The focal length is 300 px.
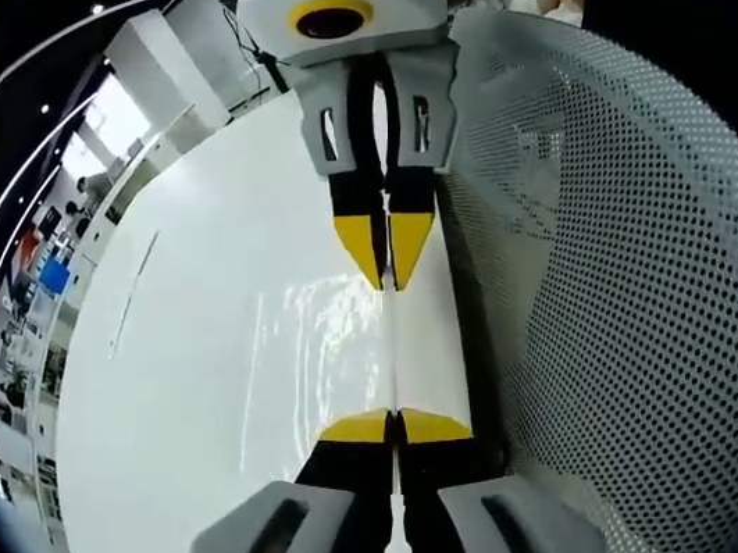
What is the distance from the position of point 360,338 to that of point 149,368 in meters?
0.318

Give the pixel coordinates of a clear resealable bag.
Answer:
[394,356]

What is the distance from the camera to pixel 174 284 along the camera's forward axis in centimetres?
37.4

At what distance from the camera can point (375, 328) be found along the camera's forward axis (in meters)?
0.214

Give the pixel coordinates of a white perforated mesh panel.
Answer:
[631,286]

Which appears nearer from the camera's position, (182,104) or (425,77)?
(425,77)

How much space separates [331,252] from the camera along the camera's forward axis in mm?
273

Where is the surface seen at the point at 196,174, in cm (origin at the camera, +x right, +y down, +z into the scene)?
(-43.5, -25.1, 61.3)

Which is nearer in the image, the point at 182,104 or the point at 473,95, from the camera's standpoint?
the point at 473,95

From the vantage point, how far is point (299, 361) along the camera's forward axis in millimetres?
224

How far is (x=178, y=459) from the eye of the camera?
21.4cm

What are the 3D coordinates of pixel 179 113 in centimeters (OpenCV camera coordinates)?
(-274.7, -229.3, 307.0)

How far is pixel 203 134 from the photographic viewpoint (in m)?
3.334

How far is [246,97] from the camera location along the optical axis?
13.189ft

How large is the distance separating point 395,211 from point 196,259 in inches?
13.99

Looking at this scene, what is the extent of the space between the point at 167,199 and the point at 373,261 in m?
0.748

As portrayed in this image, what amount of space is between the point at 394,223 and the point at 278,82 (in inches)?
40.00

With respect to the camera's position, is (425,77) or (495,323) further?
(495,323)

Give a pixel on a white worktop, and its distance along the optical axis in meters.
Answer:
(214, 398), 0.238 meters

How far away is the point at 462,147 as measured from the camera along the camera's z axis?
0.230 m
